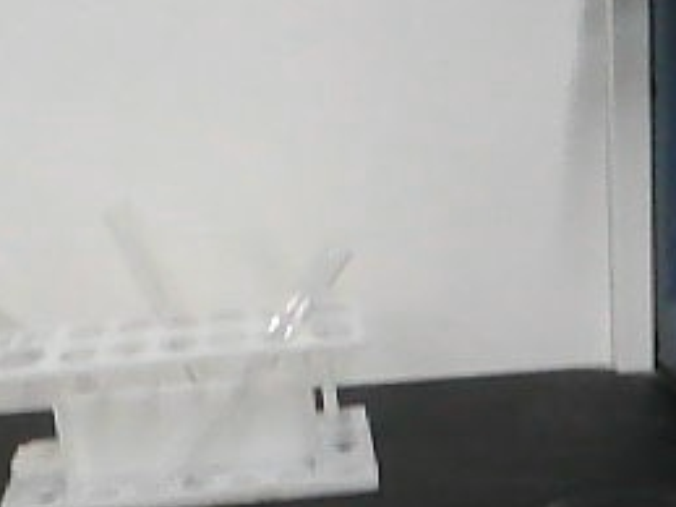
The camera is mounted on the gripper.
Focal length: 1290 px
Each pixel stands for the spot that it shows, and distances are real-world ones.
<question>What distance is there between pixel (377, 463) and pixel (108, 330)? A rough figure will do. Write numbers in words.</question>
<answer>Eighteen centimetres</answer>
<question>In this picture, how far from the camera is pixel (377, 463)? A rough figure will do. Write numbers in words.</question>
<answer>Seventy-five centimetres</answer>
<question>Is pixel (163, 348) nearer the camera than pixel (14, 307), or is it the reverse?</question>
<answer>Pixel (163, 348)</answer>
